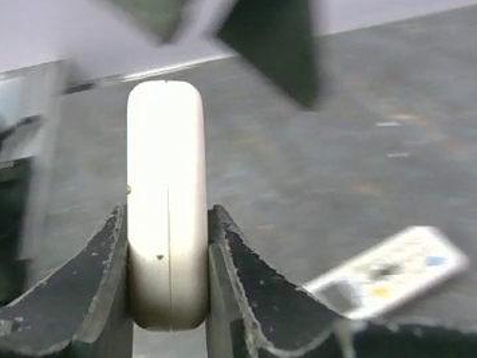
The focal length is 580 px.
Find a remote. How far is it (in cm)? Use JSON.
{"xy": [414, 262], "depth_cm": 45.3}
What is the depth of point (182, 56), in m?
0.827
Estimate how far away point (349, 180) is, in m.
0.558
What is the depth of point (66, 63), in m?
0.848
